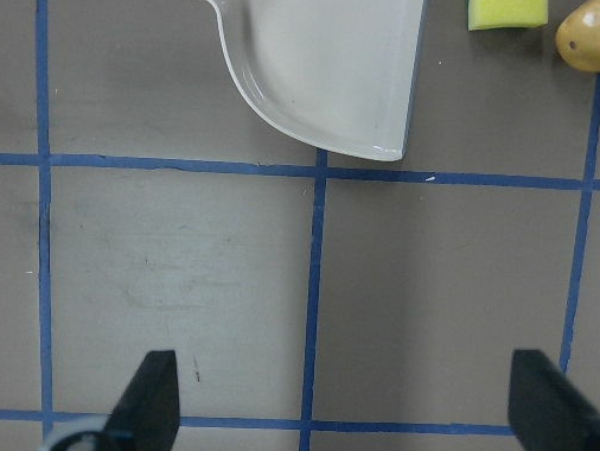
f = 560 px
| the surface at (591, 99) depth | 479 millimeters |
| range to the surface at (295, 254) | 493 millimeters |
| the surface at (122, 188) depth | 480 millimeters |
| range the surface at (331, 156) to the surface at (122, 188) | 182 millimeters |
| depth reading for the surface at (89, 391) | 508 millimeters |
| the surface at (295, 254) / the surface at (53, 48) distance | 267 millimeters |
